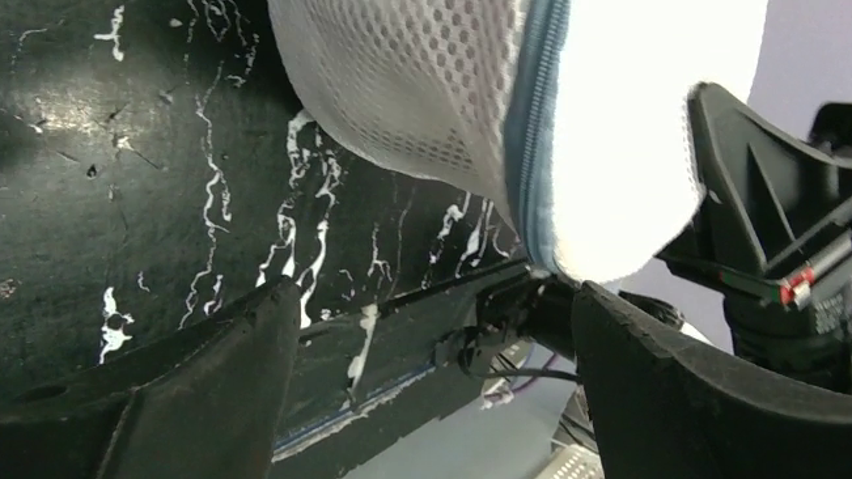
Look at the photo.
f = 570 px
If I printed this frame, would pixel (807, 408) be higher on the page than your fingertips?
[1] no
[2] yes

1

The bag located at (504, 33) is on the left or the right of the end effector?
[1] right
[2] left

1

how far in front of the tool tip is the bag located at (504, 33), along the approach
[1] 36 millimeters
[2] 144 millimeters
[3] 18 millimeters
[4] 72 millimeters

1

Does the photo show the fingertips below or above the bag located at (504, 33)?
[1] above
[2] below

2

